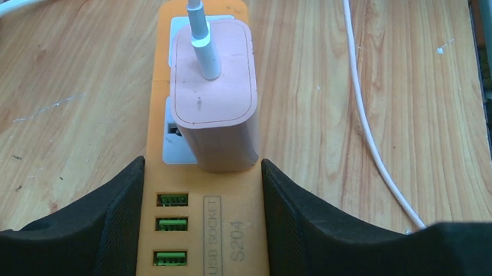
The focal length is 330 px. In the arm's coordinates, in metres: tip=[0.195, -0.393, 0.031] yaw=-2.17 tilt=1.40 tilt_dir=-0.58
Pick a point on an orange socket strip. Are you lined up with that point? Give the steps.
Orange socket strip: pixel (223, 274)
Going straight down, the gripper lands at: (206, 163)
Offset right in the picture ≈ 0.008 m
Offset up in the picture ≈ -0.048 m
Picture right, in the arm's axes = (cos(yaw), sin(yaw)) = (cos(-2.17), sin(-2.17)) = (-0.564, -0.826)
Picture up, in the arm's axes = (-sin(yaw), cos(yaw)) = (0.826, -0.564)
Move = offset right × picture right + offset up × picture up = 0.008 × (-0.564, -0.826) + (-0.048) × (0.826, -0.564) = (-0.044, 0.020) m
Target = tip + move = (0.195, -0.393) + (-0.044, 0.020) = (0.151, -0.373) m
Length of the move = √((-0.044)² + 0.020²) = 0.048 m
Lined up (within 0.02 m)? 0.048 ≥ 0.02, so no
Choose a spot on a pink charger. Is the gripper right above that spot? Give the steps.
Pink charger: pixel (215, 115)
Going straight down, the gripper lands at: (206, 163)
Offset right in the picture ≈ 0.009 m
Offset up in the picture ≈ -0.008 m (measured in the arm's xy plane; from this camera angle, the point appears above the landing spot)
Picture right, in the arm's axes = (cos(yaw), sin(yaw)) = (cos(-2.17), sin(-2.17)) = (-0.564, -0.826)
Picture up, in the arm's axes = (-sin(yaw), cos(yaw)) = (0.826, -0.564)
Move = offset right × picture right + offset up × picture up = 0.009 × (-0.564, -0.826) + (-0.008) × (0.826, -0.564) = (-0.012, -0.003) m
Target = tip + move = (0.195, -0.393) + (-0.012, -0.003) = (0.183, -0.396) m
Length of the move = √((-0.012)² + (-0.003)²) = 0.012 m
Lined up (within 0.02 m)? 0.012 < 0.02, so yes
